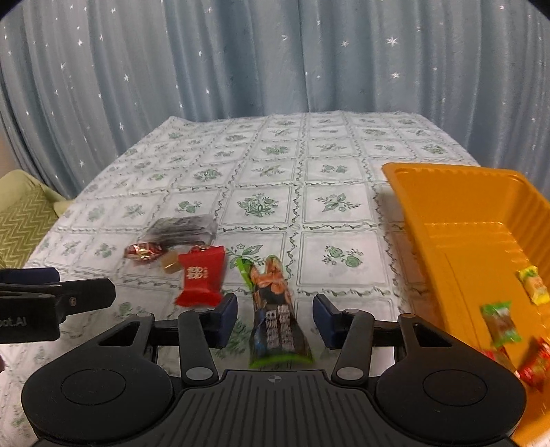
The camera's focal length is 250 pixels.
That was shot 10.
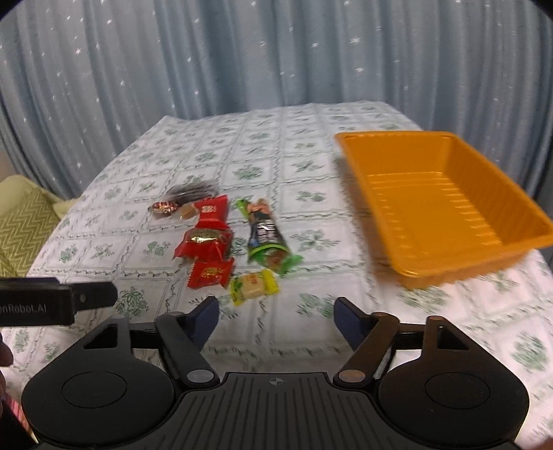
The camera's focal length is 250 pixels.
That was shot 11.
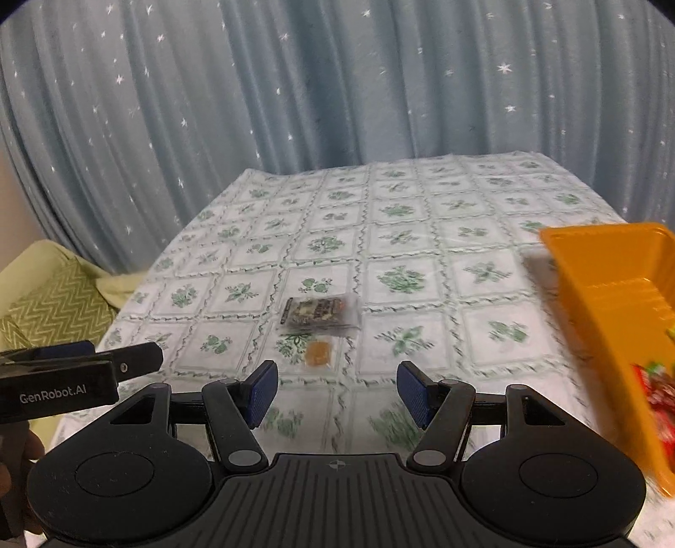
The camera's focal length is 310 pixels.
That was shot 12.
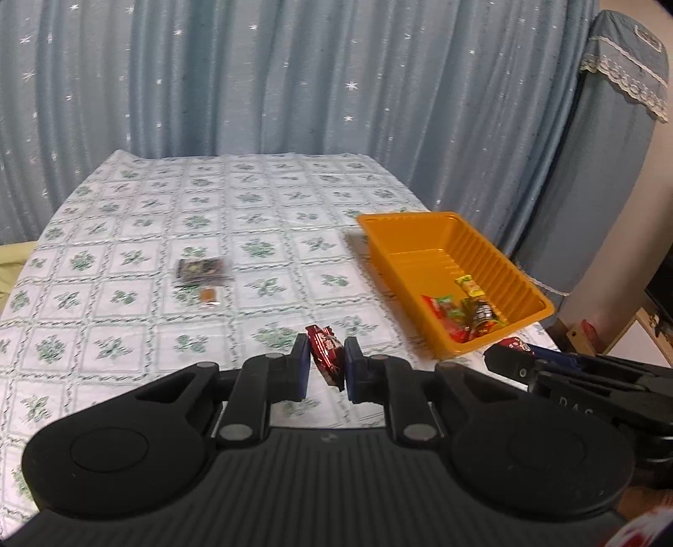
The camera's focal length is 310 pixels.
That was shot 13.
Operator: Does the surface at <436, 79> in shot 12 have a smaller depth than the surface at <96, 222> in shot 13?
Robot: No.
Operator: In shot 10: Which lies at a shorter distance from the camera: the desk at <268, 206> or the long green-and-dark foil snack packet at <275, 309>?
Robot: The long green-and-dark foil snack packet.
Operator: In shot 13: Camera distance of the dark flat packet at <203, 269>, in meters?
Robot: 0.404m.
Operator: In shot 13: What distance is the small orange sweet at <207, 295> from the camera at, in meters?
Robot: 0.388m.
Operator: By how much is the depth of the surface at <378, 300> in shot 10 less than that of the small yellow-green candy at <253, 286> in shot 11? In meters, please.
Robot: 0.039m.
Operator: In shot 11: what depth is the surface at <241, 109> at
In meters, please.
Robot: 0.830m.
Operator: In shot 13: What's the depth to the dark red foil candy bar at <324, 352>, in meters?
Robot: 0.138m.
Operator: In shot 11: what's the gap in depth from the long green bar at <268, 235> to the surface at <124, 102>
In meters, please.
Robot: 0.479m.
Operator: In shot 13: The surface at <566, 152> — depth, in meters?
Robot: 0.970m.
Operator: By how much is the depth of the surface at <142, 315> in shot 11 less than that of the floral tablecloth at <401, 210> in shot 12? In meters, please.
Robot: 0.237m.
